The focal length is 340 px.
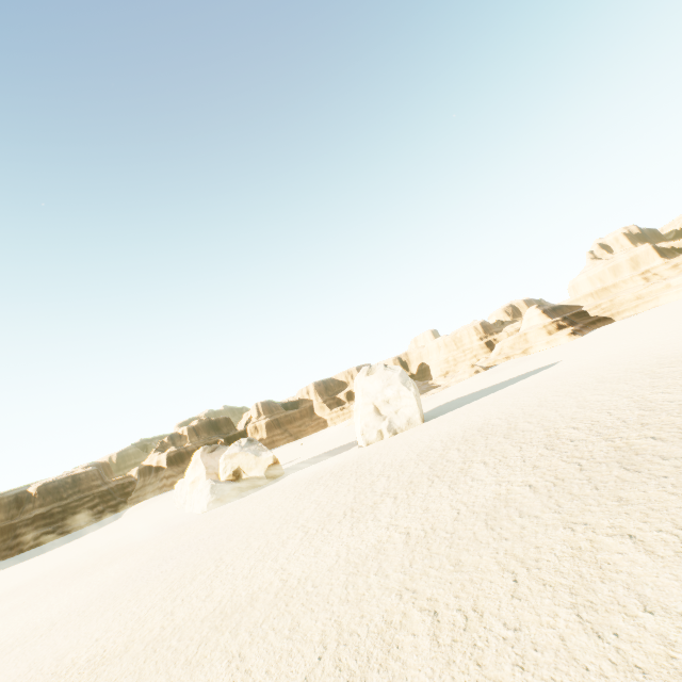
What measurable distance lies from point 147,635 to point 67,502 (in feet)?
292

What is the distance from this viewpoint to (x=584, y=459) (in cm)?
991

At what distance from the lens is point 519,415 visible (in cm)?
1919

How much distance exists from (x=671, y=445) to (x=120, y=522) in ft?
229

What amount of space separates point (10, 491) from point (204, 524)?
8267 centimetres

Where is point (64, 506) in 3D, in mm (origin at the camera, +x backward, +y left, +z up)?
(-73750, 59807, -35838)

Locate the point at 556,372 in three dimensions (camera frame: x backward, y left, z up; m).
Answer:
(-30.55, -19.33, -2.82)

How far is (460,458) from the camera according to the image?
593 inches

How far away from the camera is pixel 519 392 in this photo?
27.3 m

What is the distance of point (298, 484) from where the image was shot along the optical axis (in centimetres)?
2503

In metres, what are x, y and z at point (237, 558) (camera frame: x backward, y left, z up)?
(-13.37, 4.07, -8.54)

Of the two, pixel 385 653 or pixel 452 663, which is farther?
pixel 385 653

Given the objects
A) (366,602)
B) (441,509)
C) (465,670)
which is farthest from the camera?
(441,509)

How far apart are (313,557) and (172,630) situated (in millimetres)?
4173

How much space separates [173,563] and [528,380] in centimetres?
3124

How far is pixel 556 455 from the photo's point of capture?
1106cm

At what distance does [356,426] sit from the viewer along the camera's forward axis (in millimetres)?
35375

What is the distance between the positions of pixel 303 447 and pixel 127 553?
139 ft

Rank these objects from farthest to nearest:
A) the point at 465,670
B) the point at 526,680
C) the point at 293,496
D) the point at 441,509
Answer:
the point at 293,496 > the point at 441,509 > the point at 465,670 > the point at 526,680

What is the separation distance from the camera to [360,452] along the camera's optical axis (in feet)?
94.7

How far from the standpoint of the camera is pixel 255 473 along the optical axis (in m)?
32.4

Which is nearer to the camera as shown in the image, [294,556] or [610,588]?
[610,588]

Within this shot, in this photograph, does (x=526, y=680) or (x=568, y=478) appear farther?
(x=568, y=478)
